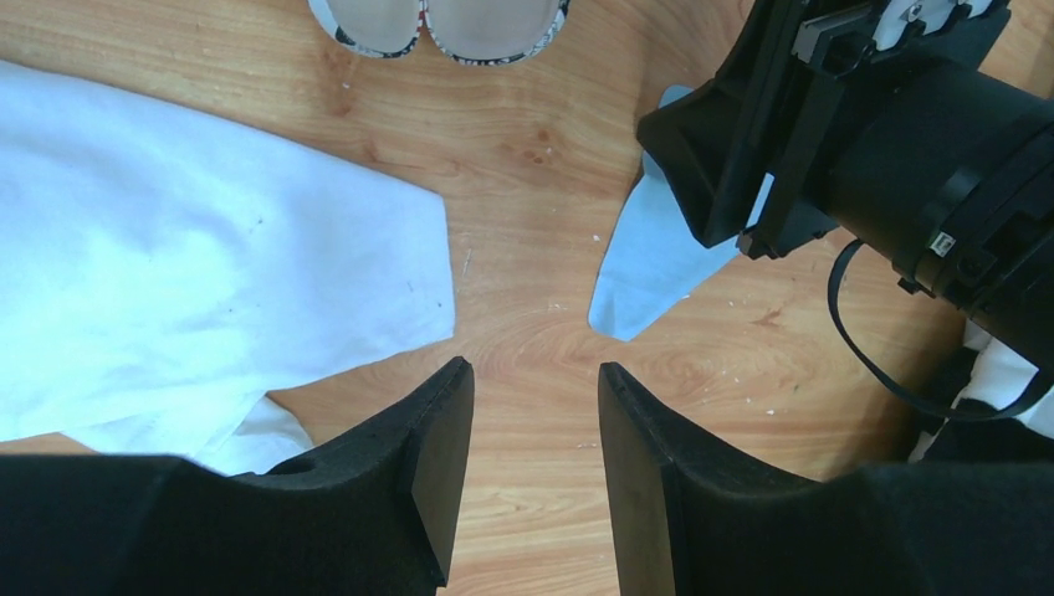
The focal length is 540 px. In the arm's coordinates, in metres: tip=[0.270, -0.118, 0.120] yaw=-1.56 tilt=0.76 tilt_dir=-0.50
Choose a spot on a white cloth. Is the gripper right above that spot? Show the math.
White cloth: at (225, 263)
Where the gripper would land: (439, 295)
Offset right in the image ≈ -0.082 m
Offset up in the image ≈ 0.019 m
Image right, in the arm's axes = (cos(yaw), sin(yaw)) = (cos(-1.56), sin(-1.56)) = (0.011, -1.000)
Image up, in the arm's axes = (-sin(yaw), cos(yaw)) = (1.000, 0.011)
Move = offset right × image right + offset up × image up = -0.082 × (0.011, -1.000) + 0.019 × (1.000, 0.011) = (0.018, 0.082) m
Target = tip + move = (0.270, -0.118) + (0.018, 0.082) = (0.288, -0.036) m
Distance to move = √(0.018² + 0.082²) = 0.084 m
Lined up (within 0.02 m)? 0.084 ≥ 0.02, so no
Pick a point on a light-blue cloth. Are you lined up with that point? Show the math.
Light-blue cloth: at (656, 266)
Where the gripper would land: (439, 295)
Offset right in the image ≈ 0.123 m
Offset up in the image ≈ 0.006 m
Image right, in the arm's axes = (cos(yaw), sin(yaw)) = (cos(-1.56), sin(-1.56)) = (0.011, -1.000)
Image up, in the arm's axes = (-sin(yaw), cos(yaw)) = (1.000, 0.011)
Move = offset right × image right + offset up × image up = 0.123 × (0.011, -1.000) + 0.006 × (1.000, 0.011) = (0.007, -0.123) m
Target = tip + move = (0.270, -0.118) + (0.007, -0.123) = (0.277, -0.241) m
Distance to move = √(0.007² + (-0.123)²) = 0.123 m
Lined up (within 0.02 m)? 0.123 ≥ 0.02, so no
